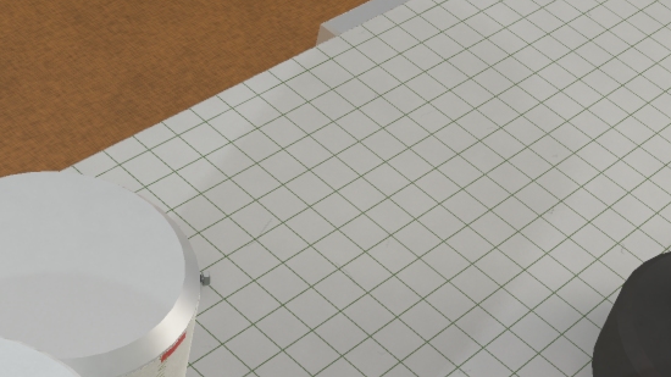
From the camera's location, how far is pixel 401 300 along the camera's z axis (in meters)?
0.498

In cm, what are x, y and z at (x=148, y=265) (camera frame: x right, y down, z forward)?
(-4.3, 1.8, 32.2)

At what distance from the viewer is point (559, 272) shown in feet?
1.720

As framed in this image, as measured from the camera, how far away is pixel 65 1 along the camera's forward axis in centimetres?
181.5

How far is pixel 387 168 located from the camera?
54.9cm

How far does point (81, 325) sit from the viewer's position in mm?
305

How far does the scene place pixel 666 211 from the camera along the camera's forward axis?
56.2 centimetres

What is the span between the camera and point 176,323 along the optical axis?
313mm

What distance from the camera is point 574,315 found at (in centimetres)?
50.9

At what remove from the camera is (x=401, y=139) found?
1.848ft

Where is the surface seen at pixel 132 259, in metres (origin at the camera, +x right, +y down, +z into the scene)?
(-0.047, 0.016, 0.322)
